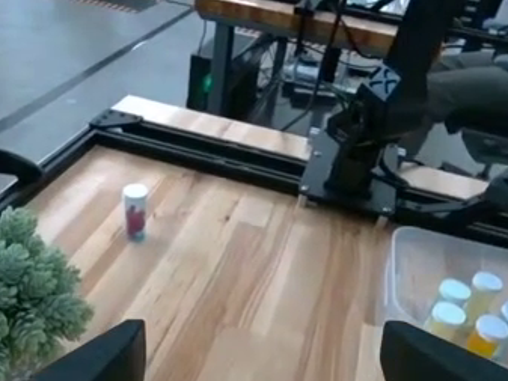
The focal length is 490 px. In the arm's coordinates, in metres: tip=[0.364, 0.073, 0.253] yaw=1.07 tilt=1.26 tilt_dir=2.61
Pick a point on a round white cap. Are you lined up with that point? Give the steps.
Round white cap: pixel (492, 329)
Going straight down, the gripper lands: below the picture
Offset right in the picture ~ 0.234 m
Offset up in the picture ~ 0.215 m
Picture right, in the arm's axes = (cos(yaw), sin(yaw)) = (cos(1.07), sin(1.07)) = (0.480, 0.877)
Picture up, in the arm's axes = (-sin(yaw), cos(yaw)) = (-0.877, 0.480)
Move = offset right * picture right + offset up * picture up = 0.234 * (0.480, 0.877) + 0.215 * (-0.877, 0.480) = (-0.076, 0.308) m
Target = tip + move = (0.364, 0.073) + (-0.076, 0.308) = (0.288, 0.381) m
Distance to move = sqrt((-0.076)**2 + 0.308**2) = 0.317 m
Lined up (within 0.02 m)? 0.317 >= 0.02, so no
